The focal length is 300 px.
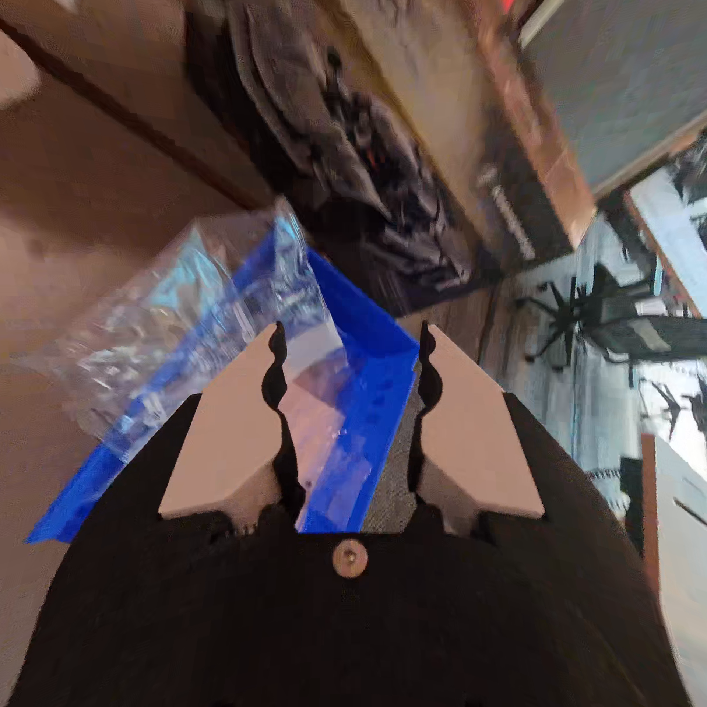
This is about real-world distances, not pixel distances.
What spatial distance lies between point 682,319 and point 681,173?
1182 mm

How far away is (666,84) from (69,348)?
0.61 meters

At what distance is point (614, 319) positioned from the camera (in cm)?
167.8

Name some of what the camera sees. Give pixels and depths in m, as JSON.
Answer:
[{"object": "dark box", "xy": [363, 172], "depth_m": 0.293}]

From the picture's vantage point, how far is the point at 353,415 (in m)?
0.37

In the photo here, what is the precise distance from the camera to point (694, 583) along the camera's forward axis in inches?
36.82

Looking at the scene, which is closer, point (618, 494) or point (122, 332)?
point (122, 332)

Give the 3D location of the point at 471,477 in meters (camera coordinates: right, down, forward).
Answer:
(0.026, 0.028, 0.067)

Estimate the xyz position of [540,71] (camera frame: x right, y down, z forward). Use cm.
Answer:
(21.6, -32.5, 34.2)

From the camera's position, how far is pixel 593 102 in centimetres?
35.8

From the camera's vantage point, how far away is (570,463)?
0.07 metres

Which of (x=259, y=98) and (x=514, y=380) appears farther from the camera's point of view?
(x=514, y=380)

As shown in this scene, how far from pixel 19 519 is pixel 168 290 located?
0.23 metres

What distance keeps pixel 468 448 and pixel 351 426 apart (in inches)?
11.74

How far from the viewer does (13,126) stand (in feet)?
0.86

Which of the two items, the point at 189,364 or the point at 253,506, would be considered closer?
the point at 253,506

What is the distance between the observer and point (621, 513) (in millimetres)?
2118

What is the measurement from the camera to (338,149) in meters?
0.29
